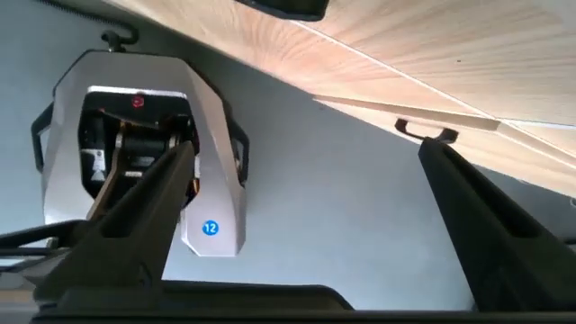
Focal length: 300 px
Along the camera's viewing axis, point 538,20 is 8.0cm out.
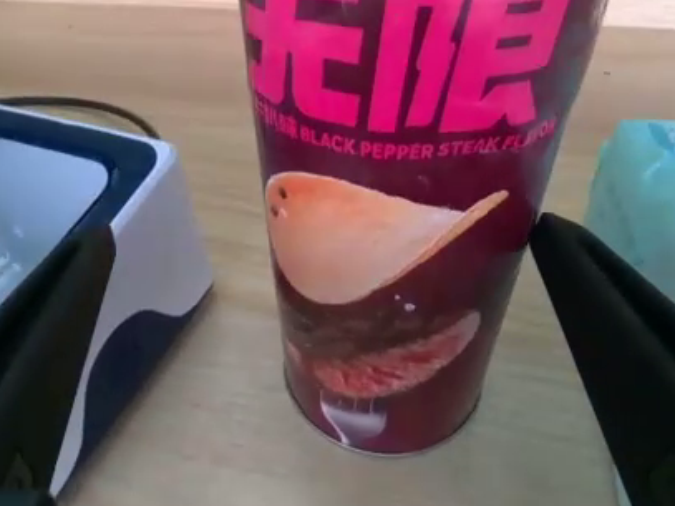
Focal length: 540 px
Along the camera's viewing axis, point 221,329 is 20.9cm out.
